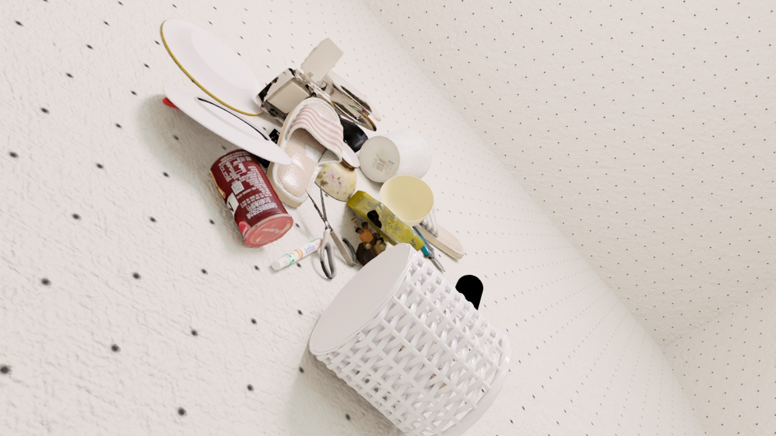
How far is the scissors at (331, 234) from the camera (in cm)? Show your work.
Edges: (307, 195), (336, 273)
Actual size across the view ~ 13.5 cm
Size in the image = sqrt((336 - 307)**2 + (273 - 195)**2) = 83 px
Focal length ~ 560 px
Depth = focal length * actual size / size in the image = 560 * 13.5 / 83 = 91.1 cm
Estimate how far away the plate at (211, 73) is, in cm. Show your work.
Edges: (160, 25), (262, 112)
Actual size across the view ~ 24.7 cm
Size in the image = sqrt((262 - 160)**2 + (112 - 25)**2) = 134 px
Depth = focal length * actual size / size in the image = 560 * 24.7 / 134 = 103.2 cm
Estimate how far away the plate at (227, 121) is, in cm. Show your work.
Edges: (164, 88), (290, 162)
Actual size across the view ~ 21.7 cm
Size in the image = sqrt((290 - 164)**2 + (162 - 88)**2) = 146 px
Depth = focal length * actual size / size in the image = 560 * 21.7 / 146 = 83.2 cm
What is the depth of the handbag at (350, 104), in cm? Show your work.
Edges: (320, 81), (376, 129)
Actual size across the view ~ 17.1 cm
Size in the image = sqrt((376 - 320)**2 + (129 - 81)**2) = 74 px
Depth = focal length * actual size / size in the image = 560 * 17.1 / 74 = 129.4 cm
